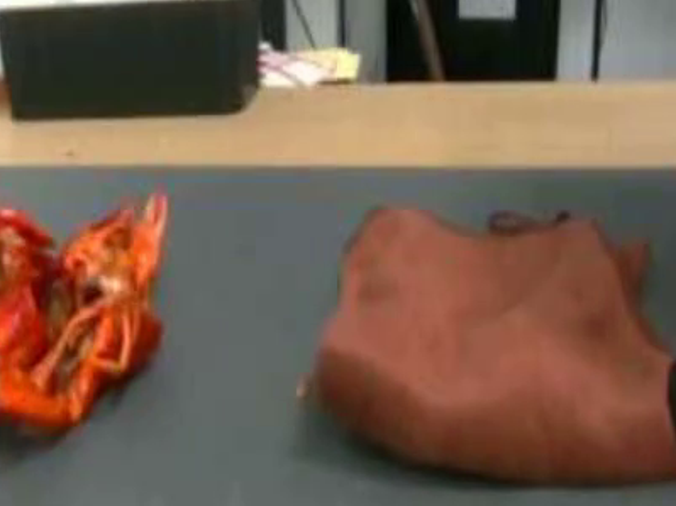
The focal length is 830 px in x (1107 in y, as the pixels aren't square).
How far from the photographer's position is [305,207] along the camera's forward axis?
539 mm

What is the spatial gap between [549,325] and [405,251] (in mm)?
87

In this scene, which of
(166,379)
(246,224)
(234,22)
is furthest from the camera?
(234,22)

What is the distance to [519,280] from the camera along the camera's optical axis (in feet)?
1.243

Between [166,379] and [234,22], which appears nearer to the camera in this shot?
[166,379]

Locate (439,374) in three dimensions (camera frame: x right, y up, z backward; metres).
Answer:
(0.034, -0.032, -0.286)

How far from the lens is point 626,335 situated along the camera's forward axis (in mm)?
334

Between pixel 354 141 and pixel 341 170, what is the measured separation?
6.6cm

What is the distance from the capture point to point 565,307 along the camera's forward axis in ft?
1.145

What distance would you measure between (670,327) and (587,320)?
61mm

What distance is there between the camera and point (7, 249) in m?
0.354

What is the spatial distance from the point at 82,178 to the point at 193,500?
14.68 inches

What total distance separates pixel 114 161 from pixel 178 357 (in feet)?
1.031

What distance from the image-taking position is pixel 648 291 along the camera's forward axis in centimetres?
41.2

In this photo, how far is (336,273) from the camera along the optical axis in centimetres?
44.4

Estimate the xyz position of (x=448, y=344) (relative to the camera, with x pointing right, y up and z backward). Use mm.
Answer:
(39, -25, -302)

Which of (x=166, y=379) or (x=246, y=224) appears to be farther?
(x=246, y=224)

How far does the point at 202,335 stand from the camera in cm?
38.7

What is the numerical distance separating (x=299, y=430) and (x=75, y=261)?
5.13 inches

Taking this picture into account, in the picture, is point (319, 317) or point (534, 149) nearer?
point (319, 317)

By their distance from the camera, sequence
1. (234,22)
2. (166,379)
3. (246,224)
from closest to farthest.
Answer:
(166,379)
(246,224)
(234,22)

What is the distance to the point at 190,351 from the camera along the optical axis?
14.73 inches

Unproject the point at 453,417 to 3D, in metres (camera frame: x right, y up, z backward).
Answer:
(0.038, -0.042, -0.278)
